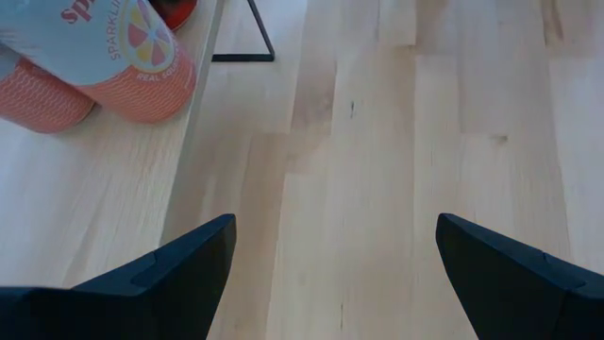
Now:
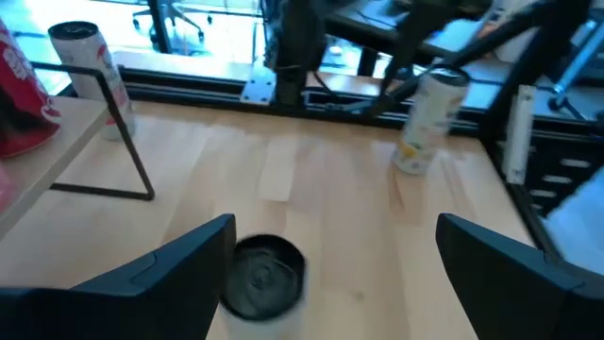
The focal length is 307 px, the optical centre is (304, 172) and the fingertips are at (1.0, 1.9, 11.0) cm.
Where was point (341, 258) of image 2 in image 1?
[481, 102]
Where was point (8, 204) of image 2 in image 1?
[193, 86]
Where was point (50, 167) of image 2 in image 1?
[207, 40]
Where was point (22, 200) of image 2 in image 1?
[200, 77]
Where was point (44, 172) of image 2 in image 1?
[204, 46]
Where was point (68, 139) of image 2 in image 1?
[208, 5]
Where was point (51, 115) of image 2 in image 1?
out of view
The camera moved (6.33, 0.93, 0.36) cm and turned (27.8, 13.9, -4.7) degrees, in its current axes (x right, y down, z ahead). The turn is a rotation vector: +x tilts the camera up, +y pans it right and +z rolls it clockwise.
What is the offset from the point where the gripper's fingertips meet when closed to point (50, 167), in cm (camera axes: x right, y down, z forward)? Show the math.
In image 1: (207, 40)
Lens distortion: small
Corrected for the turn = (207, 40) rotated by (-27.8, -13.9, 4.7) degrees = (135, 181)
Disparity in x = 135 - 50 = 85 px
Pixels from centre = 135 - 304 = -169 px
Depth = (focal length * move right - pixels from centre * move ahead) / disparity = (307 * 6.33 - (-169) * 0.36) / 85 = (1943.31 - (-60.84)) / 85 = 2004.15 / 85 = 23.6 cm
Right of the camera ~ -19.9 cm
Down from the camera ~ -0.4 cm
From the fingertips = (right, down, depth) - fingertips = (-19.9, -0.4, 23.6) - (1.0, 1.9, 11.0) = (-20.9, -2.3, 12.6) cm
Between the fingers? no
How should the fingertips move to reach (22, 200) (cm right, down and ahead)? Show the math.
In image 1: (200, 77)
Lens distortion: small
Corrected for the turn = (200, 77) rotated by (-27.8, -13.9, 4.7) degrees = (115, 216)
Disparity in x = 115 - 22 = 93 px
Pixels from centre = 115 - 304 = -189 px
Depth = (focal length * move right - pixels from centre * move ahead) / disparity = (307 * 6.33 - (-189) * 0.36) / 93 = (1943.31 - (-68.04)) / 93 = 2011.35 / 93 = 21.6 cm
Right of the camera ~ -20.2 cm
Down from the camera ~ 2.0 cm
From the fingertips = (right, down, depth) - fingertips = (-20.2, 2.0, 21.6) - (1.0, 1.9, 11.0) = (-21.2, 0.1, 10.6) cm
Between the fingers? no
